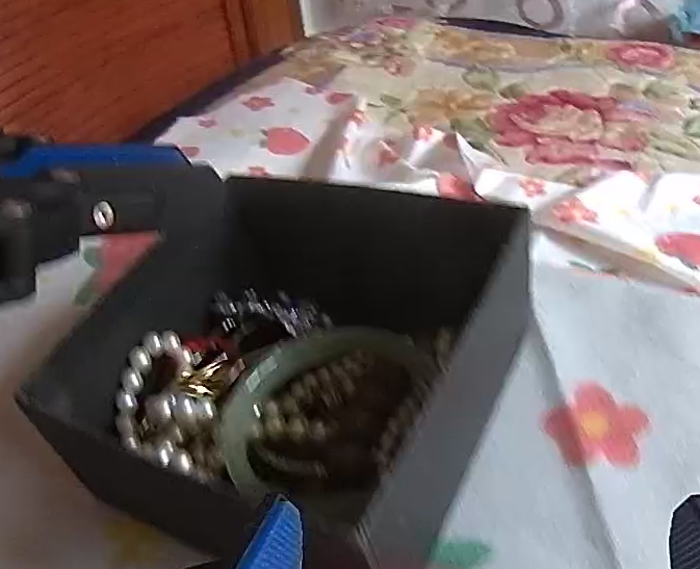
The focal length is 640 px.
Need depth of the black open box at pixel 386,248 from the camera. Report lengths in centimetres. A rough figure will do. Reply in plain English. The distance between the camera and the black open box at pixel 386,248 comes out to 23 cm.
Tell me how far it is between the spot at pixel 499,491 and the black open box at pixel 386,248. Report lengths in centimetres. A rough figure will do. Reply in plain English. The black open box at pixel 386,248 lies at a distance from the spot at pixel 499,491 of about 9 cm.
How far is the spot at pixel 376,154 from me, looking through this camera in centimetres? A rough figure will do. Reply in plain English. In camera coordinates, the spot at pixel 376,154 has a depth of 92 cm.
Estimate how far from the lens the spot at pixel 444,106 is. Report lengths in centimetres. A rough figure will do. Reply in plain English. The range from the camera to the spot at pixel 444,106 is 107 cm.
Which is nearer to the camera, would you say: the spot at pixel 43,314 or the spot at pixel 532,398? Reply in plain English. Between the spot at pixel 532,398 and the spot at pixel 43,314, the nearer to the camera turns out to be the spot at pixel 532,398.
depth from camera for the spot at pixel 207,4
Report lengths in centimetres. A rough figure will do. Reply in plain English. As far as I can tell, the spot at pixel 207,4 is 120 cm from the camera.
how far apart the spot at pixel 376,154 and the spot at pixel 338,69
Report lengths in centimetres. A rough figure will do. Reply in plain English. The actual distance between the spot at pixel 376,154 and the spot at pixel 338,69 is close to 35 cm.
